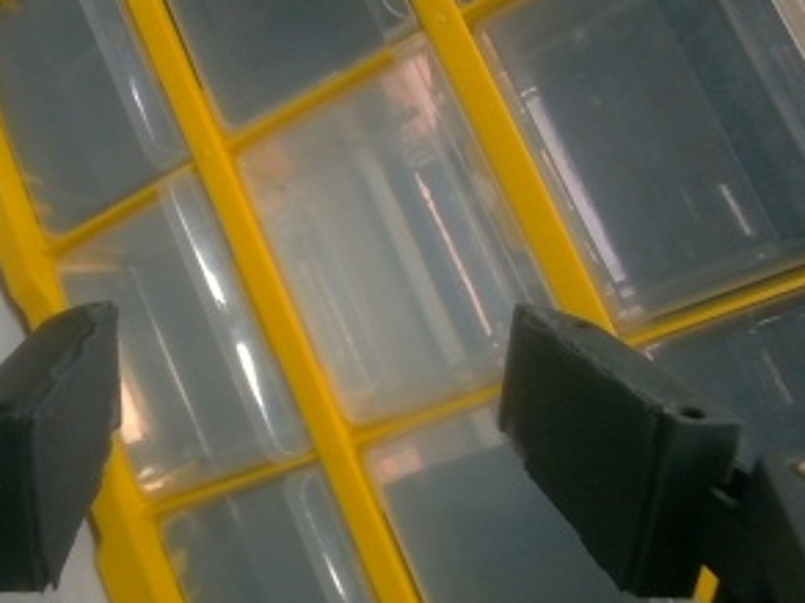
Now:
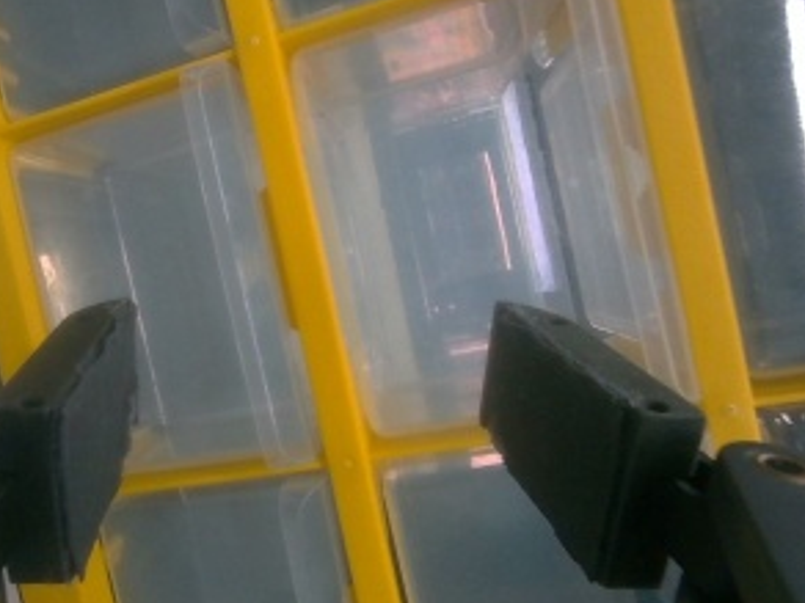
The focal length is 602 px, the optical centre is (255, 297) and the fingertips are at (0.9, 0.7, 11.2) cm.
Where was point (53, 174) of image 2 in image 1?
[88, 273]
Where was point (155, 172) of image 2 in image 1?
[165, 256]
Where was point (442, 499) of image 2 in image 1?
[415, 467]
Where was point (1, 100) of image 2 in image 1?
[41, 228]
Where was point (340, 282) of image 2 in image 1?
[303, 314]
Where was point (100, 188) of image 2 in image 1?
[127, 276]
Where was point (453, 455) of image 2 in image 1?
[416, 430]
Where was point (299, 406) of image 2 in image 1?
[288, 414]
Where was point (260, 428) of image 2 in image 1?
[261, 437]
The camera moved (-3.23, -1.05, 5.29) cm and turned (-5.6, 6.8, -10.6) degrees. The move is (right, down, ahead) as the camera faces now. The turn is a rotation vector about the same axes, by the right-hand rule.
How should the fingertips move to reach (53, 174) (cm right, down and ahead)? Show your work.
Same point in image 1: (88, 273)
Lens distortion: small
Corrected for the turn = (88, 273) rotated by (5.6, -6.8, 10.6) degrees = (19, 173)
Parallax in x = 19 - 53 = -34 px
Pixels from centre = 19 - 255 = -236 px
Depth = (focal length · move right - pixels from centre · move ahead) / parallax = (602 · (-3.23) - (-236) · 5.29) / (-34) = (-1944.46 - (-1248.44)) / (-34) = -696.02 / (-34) = 20.5 cm
Right of the camera = (x - centre x) · depth / focal length = (53 - 255) · 20.5 / 602 = -6.9 cm
Down from the camera = (y - centre y) · depth / focal length = (174 - 297) · 20.5 / 602 = -4.2 cm
Offset = (right, down, depth) - fingertips = (-6.9, -4.2, 20.5) - (0.9, 0.7, 11.2) = (-7.8, -4.9, 9.3) cm
Between the fingers? no
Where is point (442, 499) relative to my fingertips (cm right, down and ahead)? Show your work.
Same point in image 1: (415, 467)
Lens distortion: small
Corrected for the turn = (415, 467) rotated by (5.6, -6.8, 10.6) degrees = (311, 421)
Parallax in x = 311 - 442 = -131 px
Pixels from centre = 311 - 255 = 56 px
Depth = (focal length · move right - pixels from centre · move ahead) / parallax = (602 · (-3.23) - 56 · 5.29) / (-131) = (-1944.46 - 296.24) / (-131) = -2240.7 / (-131) = 17.1 cm
Right of the camera = (x - centre x) · depth / focal length = (442 - 255) · 17.1 / 602 = 5.3 cm
Down from the camera = (y - centre y) · depth / focal length = (499 - 297) · 17.1 / 602 = 5.7 cm
Offset = (right, down, depth) - fingertips = (5.3, 5.7, 17.1) - (0.9, 0.7, 11.2) = (4.4, 5.0, 5.9) cm
Between the fingers? no
